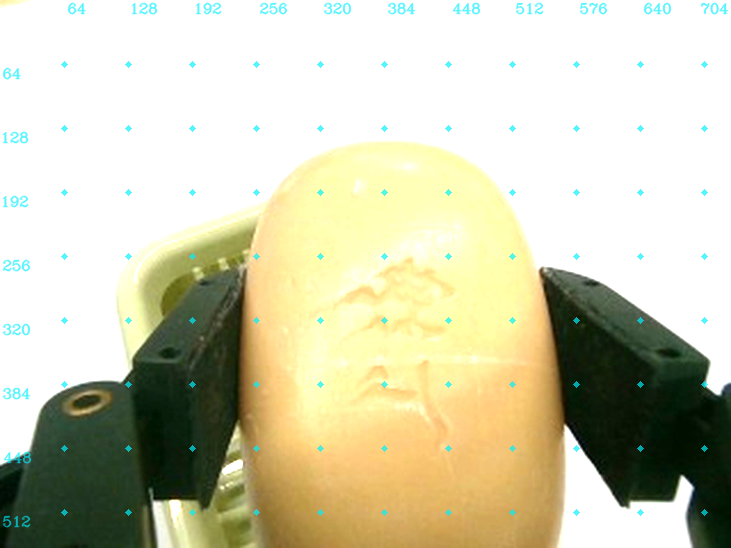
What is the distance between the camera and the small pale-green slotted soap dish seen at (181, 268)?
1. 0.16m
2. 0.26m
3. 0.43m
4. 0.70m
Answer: 1
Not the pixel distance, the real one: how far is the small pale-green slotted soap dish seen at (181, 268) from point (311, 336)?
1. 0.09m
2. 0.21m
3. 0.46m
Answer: 1
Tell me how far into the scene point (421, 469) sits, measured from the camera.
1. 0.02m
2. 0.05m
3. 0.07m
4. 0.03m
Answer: 3
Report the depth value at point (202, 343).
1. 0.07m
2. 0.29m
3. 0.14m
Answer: 1
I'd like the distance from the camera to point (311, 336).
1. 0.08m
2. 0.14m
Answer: 1
